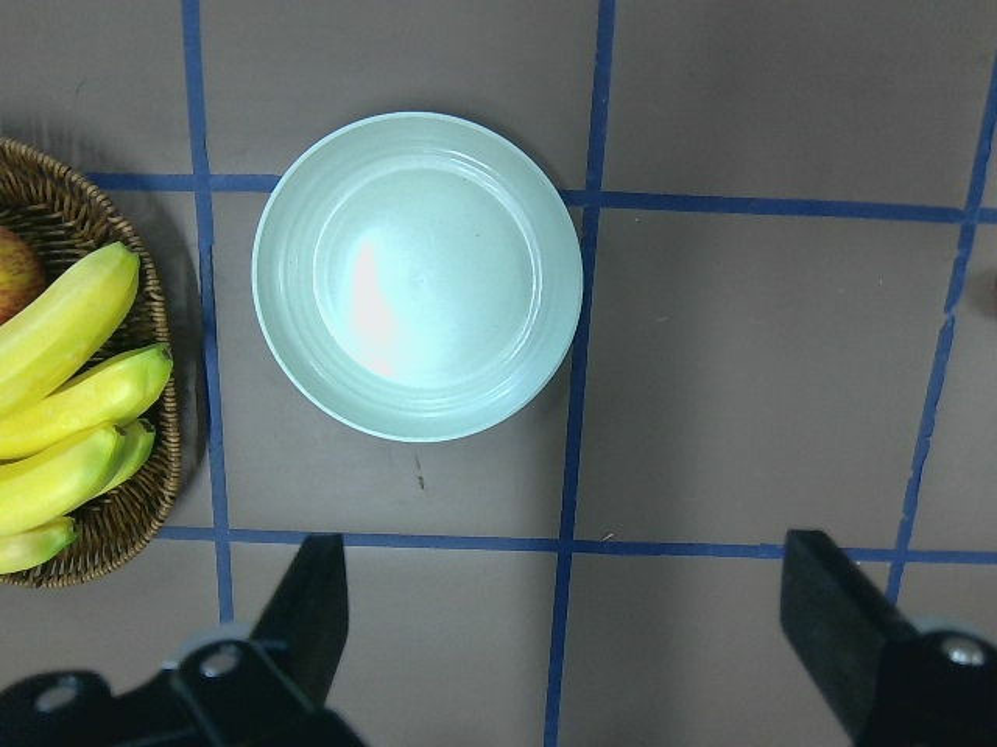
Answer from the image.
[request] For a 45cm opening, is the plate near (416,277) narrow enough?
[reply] Yes.
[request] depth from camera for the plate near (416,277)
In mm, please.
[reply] 452
